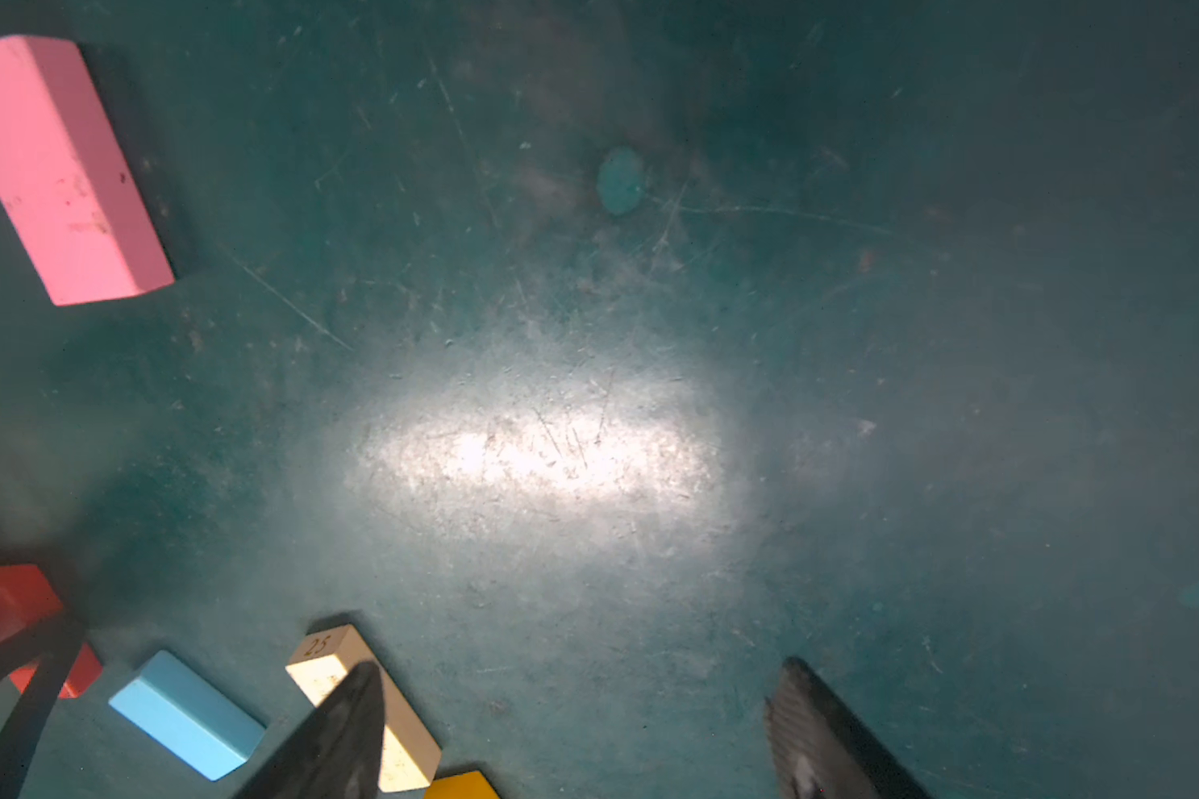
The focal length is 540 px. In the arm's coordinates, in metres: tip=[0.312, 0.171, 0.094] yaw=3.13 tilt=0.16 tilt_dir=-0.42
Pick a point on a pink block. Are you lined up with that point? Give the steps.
Pink block: pixel (50, 164)
Spot straight below the gripper: (602, 450)
Offset right in the image ≈ -0.145 m
Offset up in the image ≈ 0.078 m
Image right, in the arm's axes = (cos(yaw), sin(yaw)) = (cos(3.13), sin(3.13)) = (-1.000, 0.012)
Image up, in the arm's axes = (-sin(yaw), cos(yaw)) = (-0.012, -1.000)
Move = offset right × image right + offset up × image up = -0.145 × (-1.000, 0.012) + 0.078 × (-0.012, -1.000) = (0.144, -0.080) m
Goal = tip + move = (0.312, 0.171) + (0.144, -0.080) = (0.456, 0.091) m
Length of the move = √(0.144² + (-0.080)²) = 0.165 m
Lined up (within 0.02 m)? 0.165 ≥ 0.02, so no
